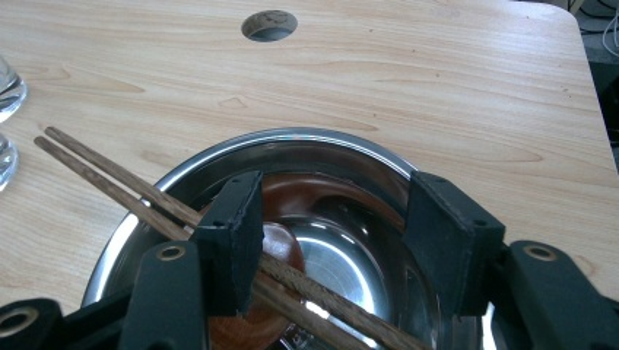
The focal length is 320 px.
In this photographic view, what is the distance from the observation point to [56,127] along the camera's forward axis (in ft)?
0.732

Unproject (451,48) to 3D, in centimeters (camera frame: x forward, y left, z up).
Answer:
(24.7, -11.2, 9.9)

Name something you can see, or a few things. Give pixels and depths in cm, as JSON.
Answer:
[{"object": "steel bowl", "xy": [292, 181], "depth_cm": 14.9}]

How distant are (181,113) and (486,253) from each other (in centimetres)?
21.0

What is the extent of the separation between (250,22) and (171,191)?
0.213m

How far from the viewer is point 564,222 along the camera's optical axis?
16.4 cm

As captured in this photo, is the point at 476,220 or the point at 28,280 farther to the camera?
the point at 28,280

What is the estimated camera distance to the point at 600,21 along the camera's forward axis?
1225 mm

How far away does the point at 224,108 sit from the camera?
0.224m

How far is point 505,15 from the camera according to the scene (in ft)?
0.880

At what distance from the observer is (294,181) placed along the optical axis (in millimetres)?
148

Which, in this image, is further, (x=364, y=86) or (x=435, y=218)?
(x=364, y=86)

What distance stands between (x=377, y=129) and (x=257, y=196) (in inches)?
5.22

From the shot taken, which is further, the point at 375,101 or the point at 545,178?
the point at 375,101

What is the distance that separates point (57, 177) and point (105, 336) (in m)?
0.186

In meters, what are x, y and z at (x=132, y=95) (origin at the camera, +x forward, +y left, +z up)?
(0.238, 0.133, 0.060)

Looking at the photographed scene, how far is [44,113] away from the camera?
23.2 cm

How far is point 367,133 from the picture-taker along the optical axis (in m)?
0.205
